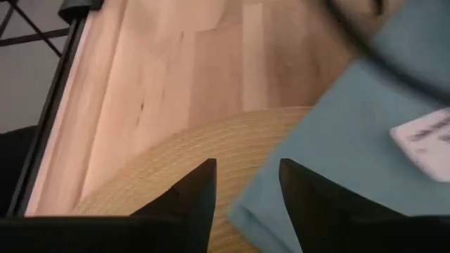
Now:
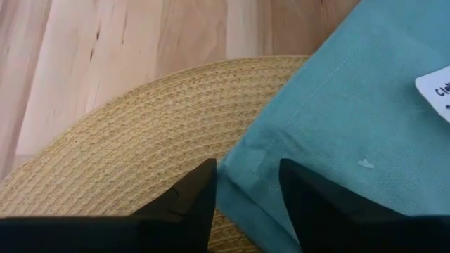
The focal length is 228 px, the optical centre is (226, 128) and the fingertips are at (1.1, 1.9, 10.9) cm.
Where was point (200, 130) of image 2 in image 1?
[223, 166]
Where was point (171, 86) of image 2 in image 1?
[200, 133]
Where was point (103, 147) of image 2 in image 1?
[148, 181]
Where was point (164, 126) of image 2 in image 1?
[195, 163]
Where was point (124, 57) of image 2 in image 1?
[163, 117]
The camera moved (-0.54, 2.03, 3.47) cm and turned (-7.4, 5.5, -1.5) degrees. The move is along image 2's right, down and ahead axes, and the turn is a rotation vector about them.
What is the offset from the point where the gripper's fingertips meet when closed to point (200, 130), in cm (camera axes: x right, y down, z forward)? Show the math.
In image 1: (223, 166)
Lens distortion: small
With the camera's turn undone = (223, 166) rotated by (7.4, -5.5, 1.5) degrees = (201, 136)
Shift in y = 136 - 130 = 6 px, too small to triangulate
Depth: about 11.5 cm
Right of the camera = (x - centre x) * depth / focal length = (200 - 226) * 11.5 / 228 = -1.3 cm
Down from the camera = (y - centre y) * depth / focal length = (130 - 128) * 11.5 / 228 = 0.1 cm
From the fingertips = (right, down, depth) - fingertips = (-1.3, 0.1, 11.5) - (1.1, 1.9, 10.9) = (-2.4, -1.8, 0.6) cm
Would the fingertips close on that exact spot? maybe
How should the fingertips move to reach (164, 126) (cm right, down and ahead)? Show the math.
In image 1: (195, 163)
Lens distortion: small
With the camera's turn undone = (195, 163) rotated by (7.4, -5.5, 1.5) degrees = (172, 133)
Shift in x = 172 - 164 = 8 px, too small to triangulate
Depth: about 11.9 cm
Right of the camera = (x - centre x) * depth / focal length = (164 - 226) * 11.9 / 228 = -3.2 cm
Down from the camera = (y - centre y) * depth / focal length = (126 - 128) * 11.9 / 228 = -0.1 cm
From the fingertips = (right, down, depth) - fingertips = (-3.2, -0.1, 11.9) - (1.1, 1.9, 10.9) = (-4.3, -2.0, 1.0) cm
Would the fingertips close on that exact spot? no
